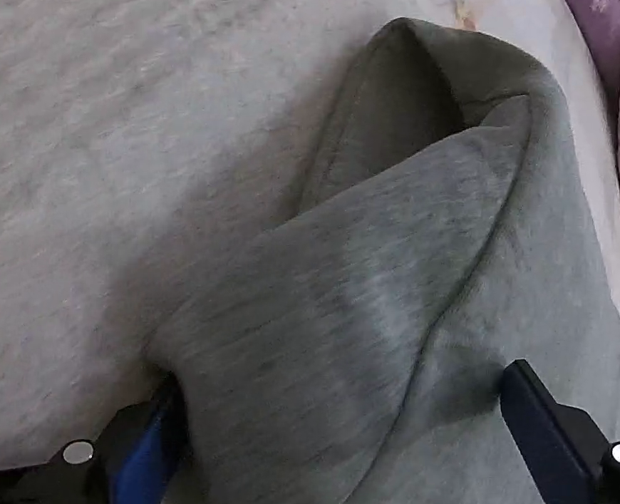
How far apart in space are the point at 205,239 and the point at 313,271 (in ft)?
0.124

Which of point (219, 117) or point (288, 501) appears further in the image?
point (219, 117)

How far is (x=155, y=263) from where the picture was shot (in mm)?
109

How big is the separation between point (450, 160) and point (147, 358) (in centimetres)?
9.5

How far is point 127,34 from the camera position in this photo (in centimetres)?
10.6

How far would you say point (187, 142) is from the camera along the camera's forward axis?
0.117 meters

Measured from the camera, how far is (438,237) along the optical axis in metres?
0.106

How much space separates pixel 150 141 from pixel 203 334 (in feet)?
0.176

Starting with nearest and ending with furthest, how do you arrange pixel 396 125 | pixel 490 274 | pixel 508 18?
pixel 490 274, pixel 396 125, pixel 508 18

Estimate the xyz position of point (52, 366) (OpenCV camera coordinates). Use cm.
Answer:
(-6.1, 2.7, 8.8)

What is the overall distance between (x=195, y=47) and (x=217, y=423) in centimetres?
10.5

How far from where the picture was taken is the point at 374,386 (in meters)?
0.092

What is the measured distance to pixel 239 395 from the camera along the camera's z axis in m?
0.091

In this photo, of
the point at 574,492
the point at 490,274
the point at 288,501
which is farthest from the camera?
the point at 490,274

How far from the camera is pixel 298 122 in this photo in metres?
0.144

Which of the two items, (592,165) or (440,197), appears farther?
(592,165)

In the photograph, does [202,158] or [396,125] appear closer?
[202,158]

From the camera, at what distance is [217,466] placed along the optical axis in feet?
0.297

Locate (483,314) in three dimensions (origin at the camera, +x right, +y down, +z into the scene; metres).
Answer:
(0.044, 0.016, 0.106)

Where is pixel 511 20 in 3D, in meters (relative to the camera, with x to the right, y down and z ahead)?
(0.168, -0.200, 0.309)

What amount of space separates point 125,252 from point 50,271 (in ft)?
0.068

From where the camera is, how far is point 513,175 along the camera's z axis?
0.381 feet

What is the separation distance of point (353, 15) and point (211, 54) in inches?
3.08
